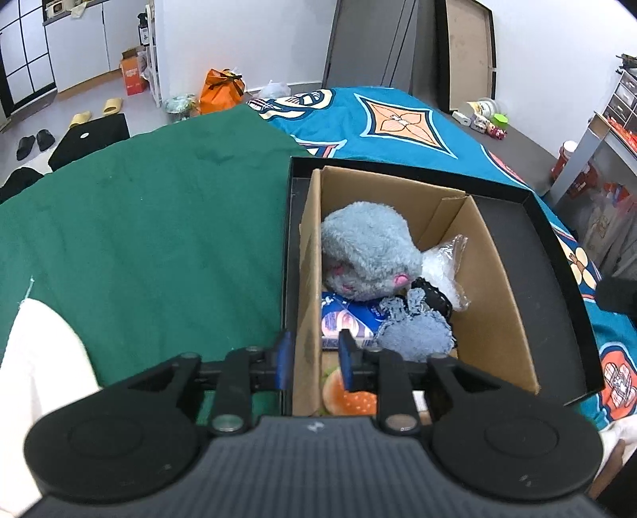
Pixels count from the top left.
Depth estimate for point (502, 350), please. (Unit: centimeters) Close to 18.6 cm.
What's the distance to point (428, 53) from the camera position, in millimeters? It's 609 mm away.
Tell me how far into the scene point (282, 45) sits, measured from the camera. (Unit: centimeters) 122.9 cm or so.
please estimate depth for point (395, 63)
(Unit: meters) 1.097 m from the camera.
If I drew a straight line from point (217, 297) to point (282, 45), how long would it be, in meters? I get 1.514 m.
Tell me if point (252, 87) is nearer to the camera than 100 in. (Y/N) Y
